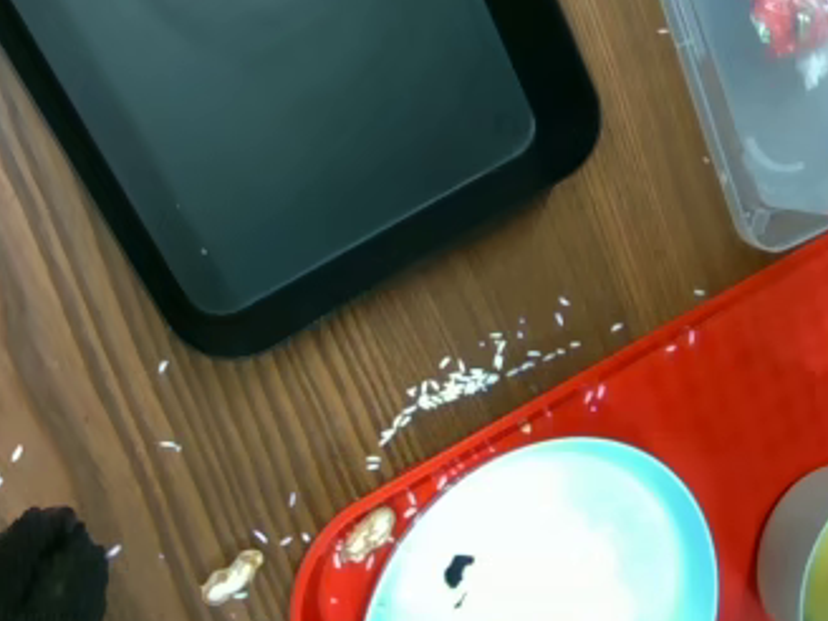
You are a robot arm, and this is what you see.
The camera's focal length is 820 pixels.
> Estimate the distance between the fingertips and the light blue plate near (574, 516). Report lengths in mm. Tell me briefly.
roughly 306 mm
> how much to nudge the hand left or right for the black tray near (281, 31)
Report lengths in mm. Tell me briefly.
Should be 83 mm left.
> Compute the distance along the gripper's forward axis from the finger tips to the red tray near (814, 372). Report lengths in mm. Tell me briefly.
Roughly 307 mm ahead of the tips.
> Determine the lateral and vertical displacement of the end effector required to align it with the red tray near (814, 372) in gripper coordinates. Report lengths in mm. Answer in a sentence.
Move 177 mm right and 181 mm down.
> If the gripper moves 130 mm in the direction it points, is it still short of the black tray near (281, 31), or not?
Yes.
